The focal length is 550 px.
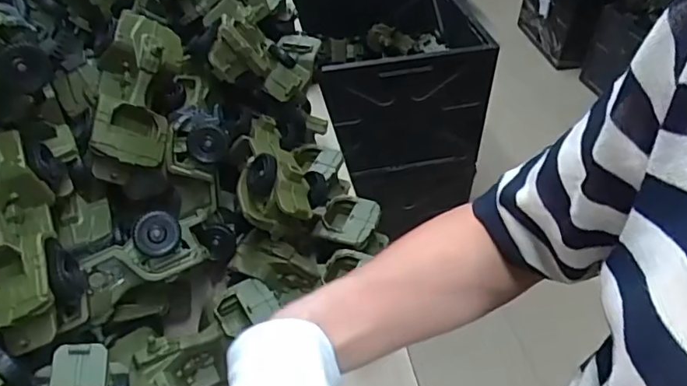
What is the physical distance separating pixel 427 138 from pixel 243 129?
676mm

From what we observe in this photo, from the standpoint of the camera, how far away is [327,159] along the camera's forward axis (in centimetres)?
73.3

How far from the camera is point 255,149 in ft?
2.05

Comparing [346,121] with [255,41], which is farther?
[346,121]

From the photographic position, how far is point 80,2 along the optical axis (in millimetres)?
701

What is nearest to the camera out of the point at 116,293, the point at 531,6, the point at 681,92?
the point at 681,92

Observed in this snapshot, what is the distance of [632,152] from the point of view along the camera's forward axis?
0.883ft

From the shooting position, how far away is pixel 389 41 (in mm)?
1470

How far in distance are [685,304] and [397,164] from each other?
43.98 inches

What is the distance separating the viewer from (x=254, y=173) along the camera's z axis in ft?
1.94

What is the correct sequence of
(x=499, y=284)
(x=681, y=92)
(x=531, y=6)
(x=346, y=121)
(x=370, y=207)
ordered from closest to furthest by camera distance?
(x=681, y=92) < (x=499, y=284) < (x=370, y=207) < (x=346, y=121) < (x=531, y=6)

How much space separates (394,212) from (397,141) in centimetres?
23.2

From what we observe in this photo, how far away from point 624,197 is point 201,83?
0.52 metres

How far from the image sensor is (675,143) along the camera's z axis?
9.19 inches

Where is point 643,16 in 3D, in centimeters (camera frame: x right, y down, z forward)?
(109.8, -64.6, 200.8)

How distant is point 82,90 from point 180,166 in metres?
0.15

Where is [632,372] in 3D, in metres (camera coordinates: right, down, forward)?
(0.110, 0.068, 0.211)

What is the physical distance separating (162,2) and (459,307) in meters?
0.58

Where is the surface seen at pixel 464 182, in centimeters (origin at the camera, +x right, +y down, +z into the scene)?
(31.3, -2.7, 141.9)

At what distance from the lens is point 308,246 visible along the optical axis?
0.68 metres

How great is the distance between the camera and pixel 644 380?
0.669 feet

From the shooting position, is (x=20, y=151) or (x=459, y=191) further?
(x=459, y=191)

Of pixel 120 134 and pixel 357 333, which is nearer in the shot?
pixel 357 333
